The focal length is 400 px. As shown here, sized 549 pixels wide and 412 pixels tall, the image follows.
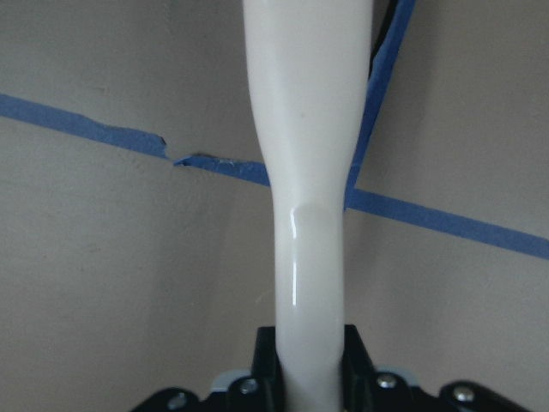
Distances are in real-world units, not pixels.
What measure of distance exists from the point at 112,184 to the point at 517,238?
19.3 centimetres

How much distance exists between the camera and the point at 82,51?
0.170 meters

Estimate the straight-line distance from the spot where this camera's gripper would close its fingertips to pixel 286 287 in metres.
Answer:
0.046

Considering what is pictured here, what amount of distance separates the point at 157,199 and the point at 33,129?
0.063 metres

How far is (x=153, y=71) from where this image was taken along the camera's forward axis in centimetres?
17.2

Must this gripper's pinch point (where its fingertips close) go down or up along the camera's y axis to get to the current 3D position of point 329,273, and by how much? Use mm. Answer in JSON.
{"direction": "up", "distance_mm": 37}

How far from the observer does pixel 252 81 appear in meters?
0.129

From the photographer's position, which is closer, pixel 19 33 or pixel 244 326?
pixel 19 33

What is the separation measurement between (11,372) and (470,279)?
0.254m

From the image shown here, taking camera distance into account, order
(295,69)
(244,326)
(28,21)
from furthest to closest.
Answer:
1. (244,326)
2. (28,21)
3. (295,69)

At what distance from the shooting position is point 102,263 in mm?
201

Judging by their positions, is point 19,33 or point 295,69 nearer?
point 295,69

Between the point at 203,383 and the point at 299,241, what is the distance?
0.138 m

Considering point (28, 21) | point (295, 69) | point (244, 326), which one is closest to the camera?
point (295, 69)

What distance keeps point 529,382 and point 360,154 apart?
0.158 meters

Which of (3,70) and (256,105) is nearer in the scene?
(256,105)

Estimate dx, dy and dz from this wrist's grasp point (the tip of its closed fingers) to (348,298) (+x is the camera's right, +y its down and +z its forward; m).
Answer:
(0.025, -0.012, 0.041)

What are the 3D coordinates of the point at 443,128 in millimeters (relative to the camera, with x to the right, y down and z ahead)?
(74, -35, 174)

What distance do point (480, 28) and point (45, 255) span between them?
0.225m

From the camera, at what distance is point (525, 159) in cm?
17.7

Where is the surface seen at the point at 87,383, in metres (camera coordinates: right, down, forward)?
(-0.106, 0.099, 0.224)

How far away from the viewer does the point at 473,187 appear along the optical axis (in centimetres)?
18.2

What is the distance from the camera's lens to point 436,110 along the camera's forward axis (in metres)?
0.172

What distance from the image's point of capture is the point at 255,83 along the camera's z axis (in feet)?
0.420

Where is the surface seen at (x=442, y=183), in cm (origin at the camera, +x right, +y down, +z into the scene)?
(7.6, -1.1, 18.2)

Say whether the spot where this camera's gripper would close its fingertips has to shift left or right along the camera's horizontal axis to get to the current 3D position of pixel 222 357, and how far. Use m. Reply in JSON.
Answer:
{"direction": "left", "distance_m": 0.041}

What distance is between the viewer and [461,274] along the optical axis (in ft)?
0.640
